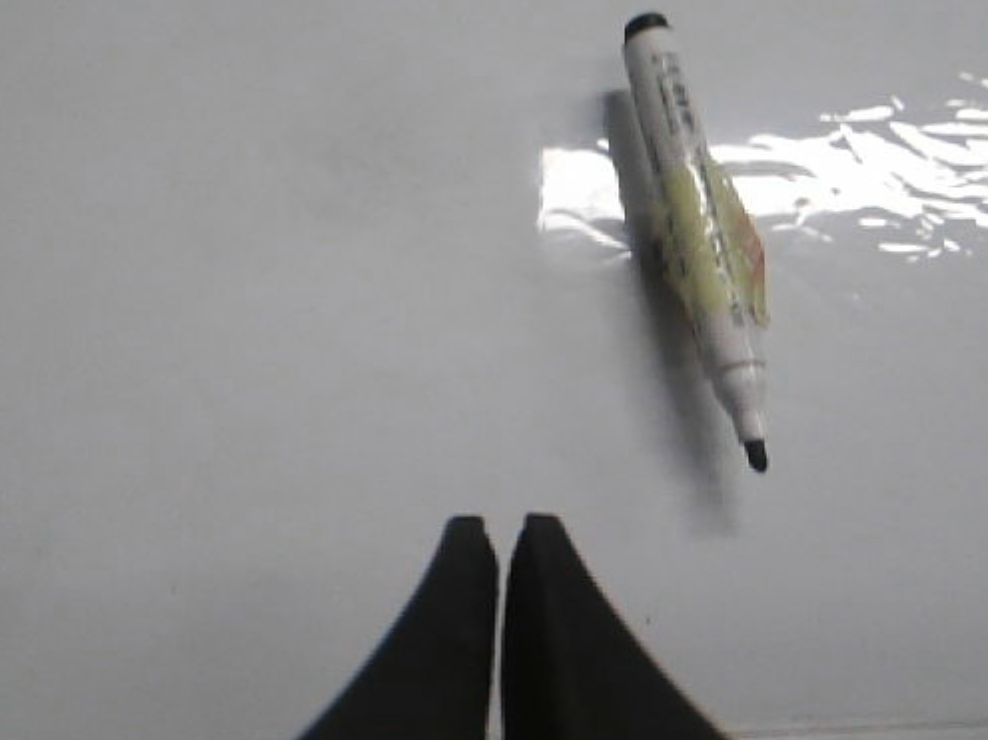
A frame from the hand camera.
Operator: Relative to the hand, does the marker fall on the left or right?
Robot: Right
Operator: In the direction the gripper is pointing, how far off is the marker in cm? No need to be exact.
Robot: About 15 centimetres
